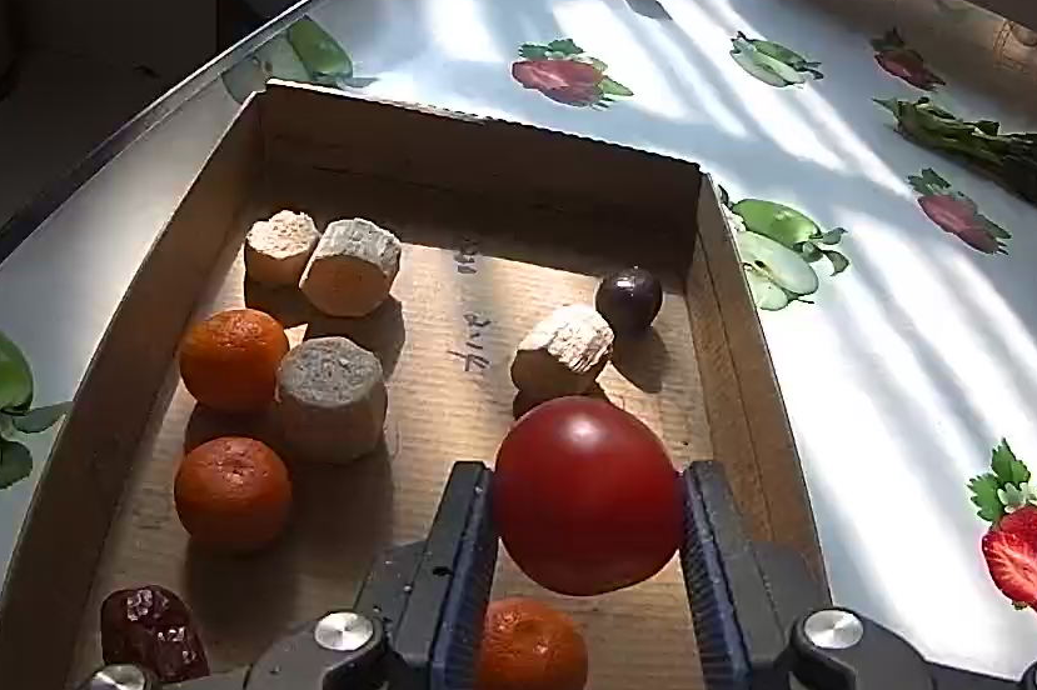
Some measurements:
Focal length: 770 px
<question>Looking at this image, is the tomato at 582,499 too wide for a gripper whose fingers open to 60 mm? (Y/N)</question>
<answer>N</answer>
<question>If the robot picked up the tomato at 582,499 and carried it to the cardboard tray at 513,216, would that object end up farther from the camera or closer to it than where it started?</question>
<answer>Farther</answer>
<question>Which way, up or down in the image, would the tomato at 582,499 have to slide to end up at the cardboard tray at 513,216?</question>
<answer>Up</answer>
